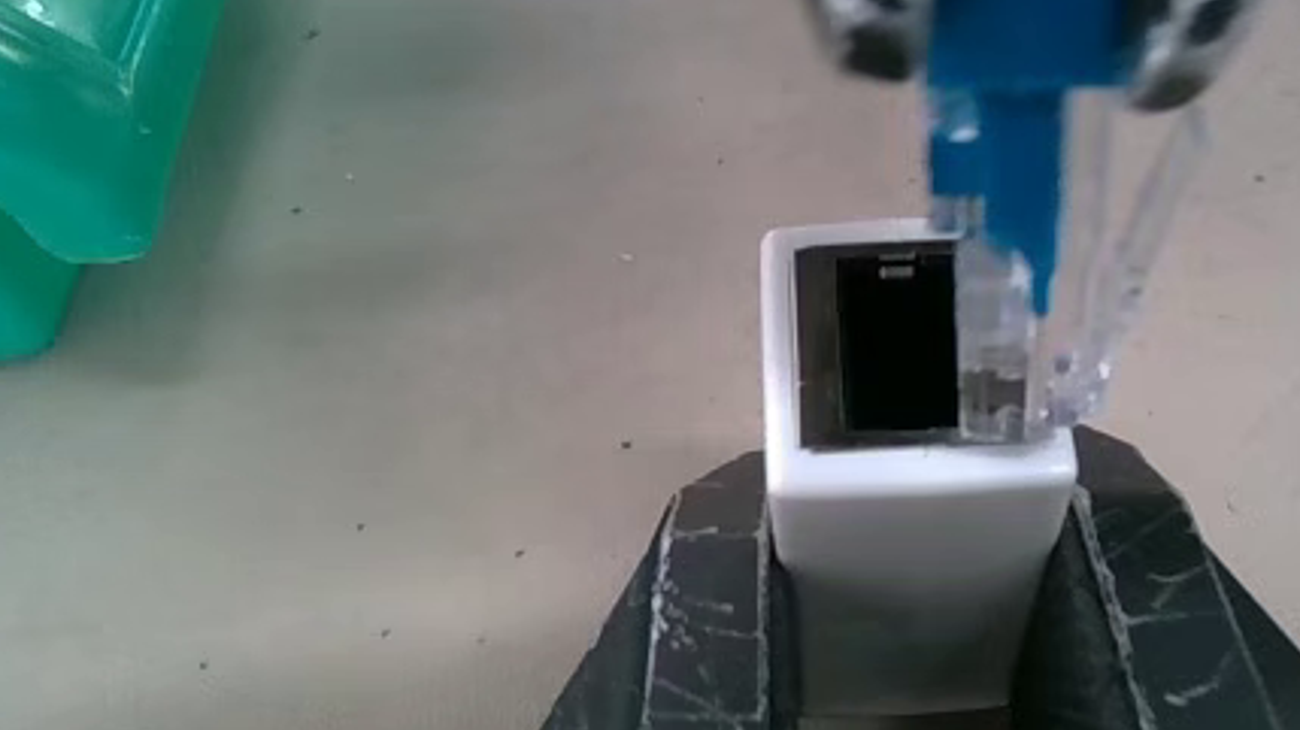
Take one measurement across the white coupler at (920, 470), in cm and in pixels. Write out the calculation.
True size: about 3.7 cm
Opposite edges: (906, 218), (935, 711)
Apparent size = sqrt((935 - 906)^2 + (711 - 218)^2) = 494 px
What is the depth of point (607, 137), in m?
0.138
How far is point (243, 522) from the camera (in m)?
0.111
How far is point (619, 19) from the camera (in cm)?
15.1
